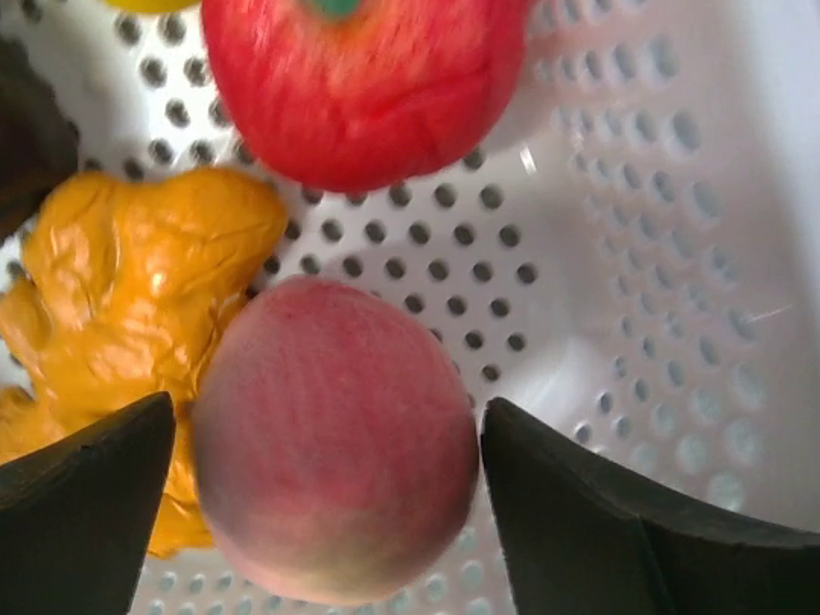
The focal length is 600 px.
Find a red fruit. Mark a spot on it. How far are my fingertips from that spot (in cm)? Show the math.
Where the fingertips would meet: at (323, 412), depth ≈ 14.9 cm
Red fruit: at (368, 101), depth ≈ 9.8 cm
Ahead = object depth - fingertip depth = 9.8 - 14.9 = -5.1 cm
Right of the fingertips ≈ 0.9 cm
Down from the fingertips ≈ -5.7 cm
Distance = √(ahead² + right² + down²) = √((-5.1)² + 0.9² + (-5.7)²) = 7.7 cm
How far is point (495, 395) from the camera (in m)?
0.183
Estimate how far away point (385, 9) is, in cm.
9.0
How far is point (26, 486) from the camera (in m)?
0.088
